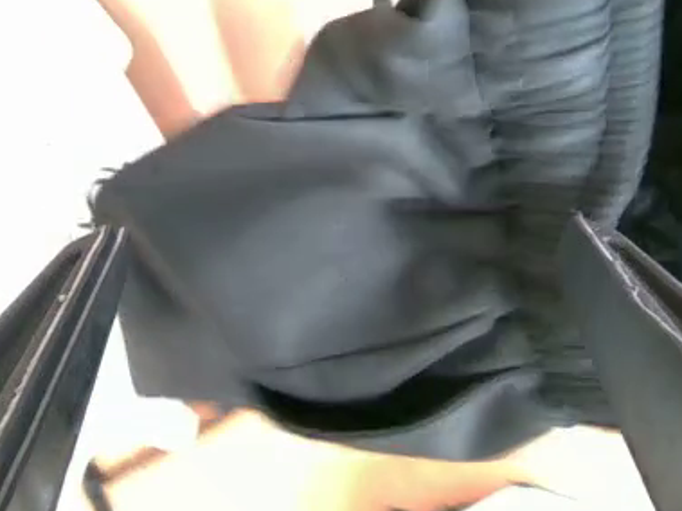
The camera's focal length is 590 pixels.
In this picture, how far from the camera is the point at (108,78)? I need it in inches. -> 25
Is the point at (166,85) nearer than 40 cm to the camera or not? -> No
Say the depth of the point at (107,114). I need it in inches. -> 24
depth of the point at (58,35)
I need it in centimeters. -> 53
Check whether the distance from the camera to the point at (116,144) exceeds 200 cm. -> No
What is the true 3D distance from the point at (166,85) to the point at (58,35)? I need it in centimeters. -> 25
